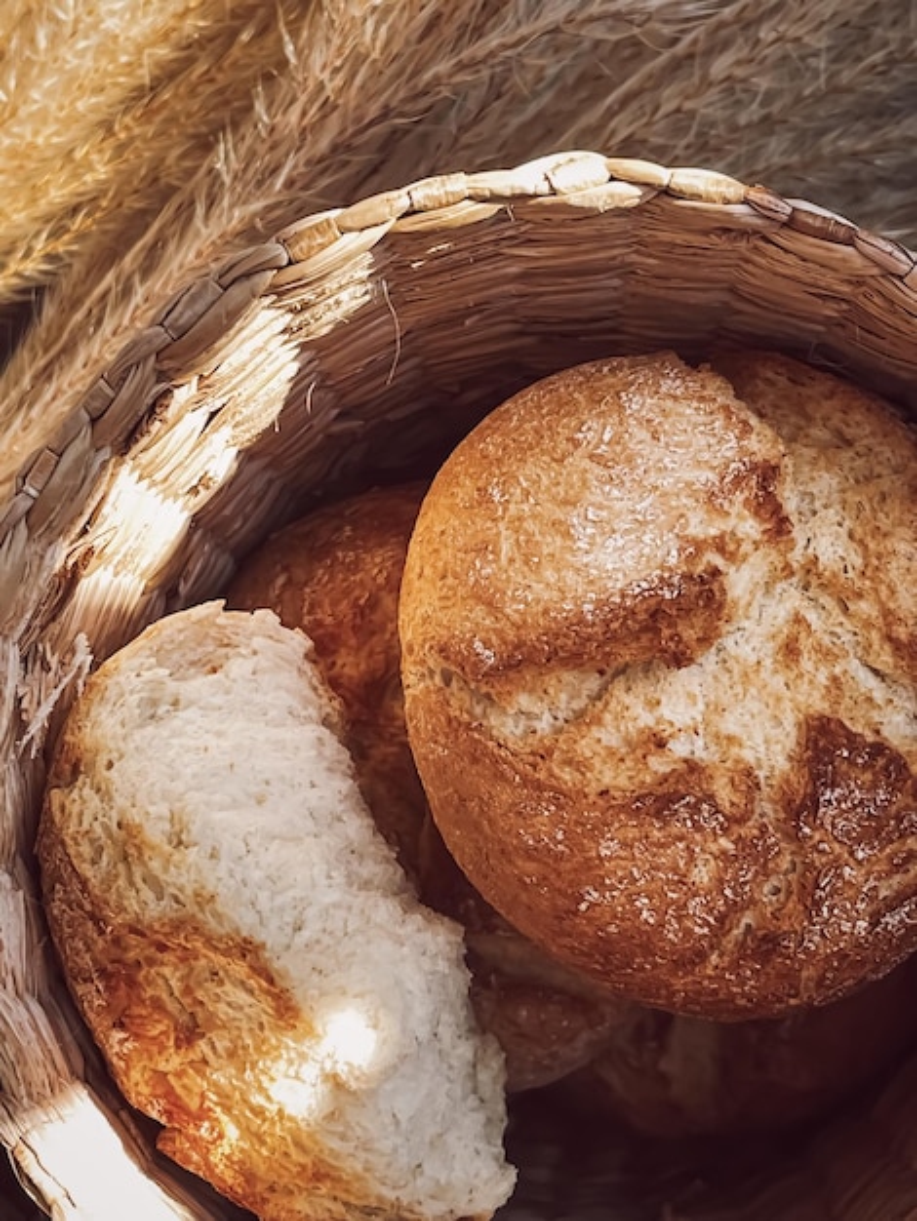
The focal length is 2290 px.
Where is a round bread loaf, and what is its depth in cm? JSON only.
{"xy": [367, 683], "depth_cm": 37.6}
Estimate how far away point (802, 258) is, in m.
0.338
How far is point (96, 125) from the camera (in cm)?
33.4
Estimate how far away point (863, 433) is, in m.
0.354
